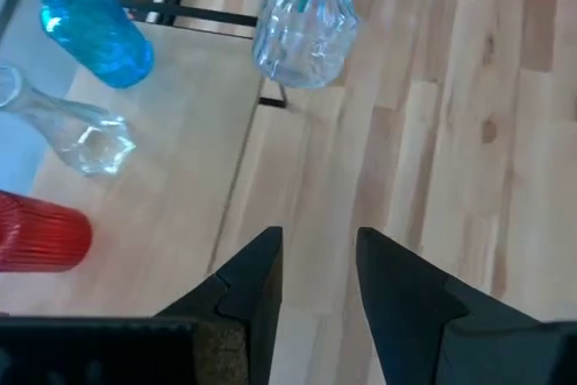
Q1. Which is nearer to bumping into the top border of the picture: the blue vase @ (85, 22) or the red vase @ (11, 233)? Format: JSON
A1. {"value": "the blue vase"}

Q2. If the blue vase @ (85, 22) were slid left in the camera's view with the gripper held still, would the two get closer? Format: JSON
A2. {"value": "no"}

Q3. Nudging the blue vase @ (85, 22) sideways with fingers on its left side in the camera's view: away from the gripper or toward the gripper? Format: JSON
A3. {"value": "toward the gripper"}

